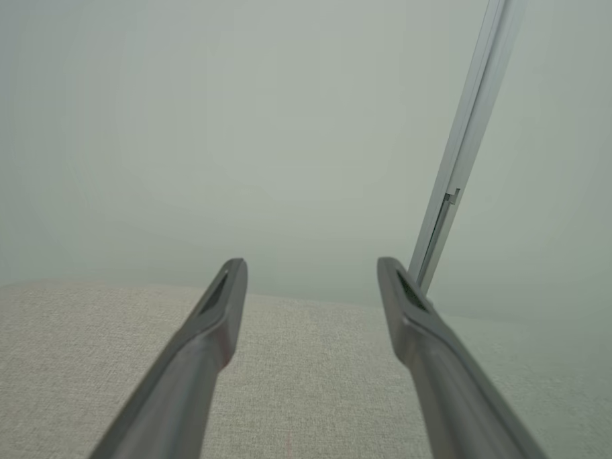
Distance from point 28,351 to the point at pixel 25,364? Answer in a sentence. The segment joining the point at pixel 25,364 and point 28,351 has a length of 0.017 m.
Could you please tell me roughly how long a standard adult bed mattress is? A standard adult mattress is usually about 1.9 to 2 metres long.
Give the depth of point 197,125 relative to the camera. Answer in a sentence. Point 197,125 appears at a camera distance of 0.635 m.
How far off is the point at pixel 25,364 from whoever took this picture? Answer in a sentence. The depth at the point at pixel 25,364 is 0.273 m.
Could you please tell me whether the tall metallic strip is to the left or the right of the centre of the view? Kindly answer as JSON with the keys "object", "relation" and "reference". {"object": "tall metallic strip", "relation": "right of", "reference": "centre of the view"}
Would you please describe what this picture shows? Two blurry grey gripper fingers reach over a plain, textured greyish-beige surface, with a pale greenish-grey backdrop and a slanted metallic strip behind them.
